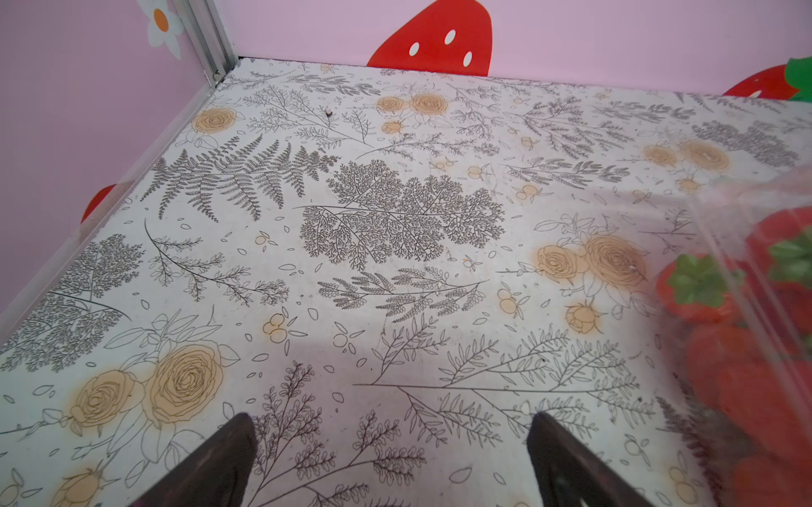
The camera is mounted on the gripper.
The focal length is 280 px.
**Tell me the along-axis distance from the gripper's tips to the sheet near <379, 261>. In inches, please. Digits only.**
4

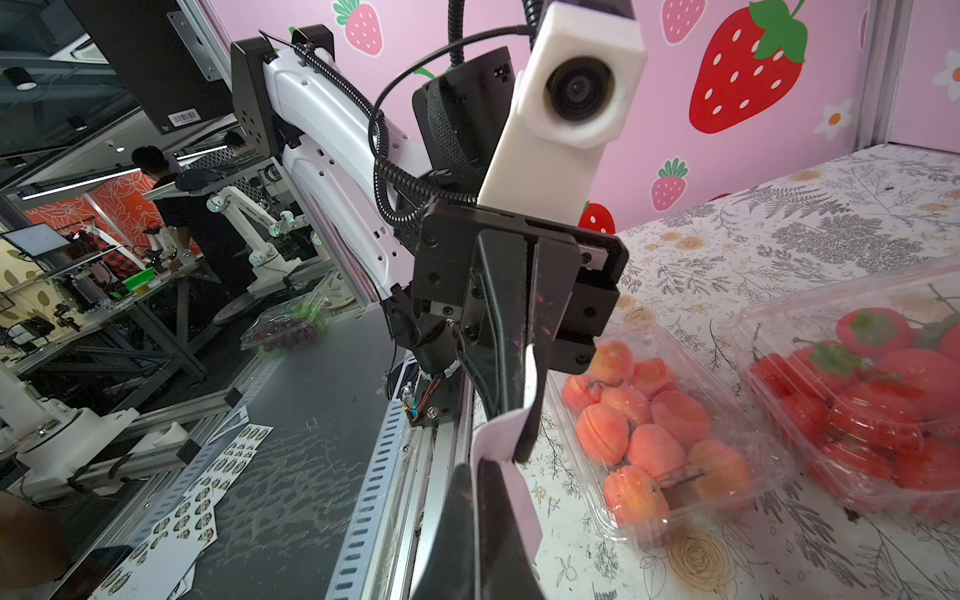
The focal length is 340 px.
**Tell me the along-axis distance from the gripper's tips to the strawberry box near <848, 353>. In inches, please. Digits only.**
6

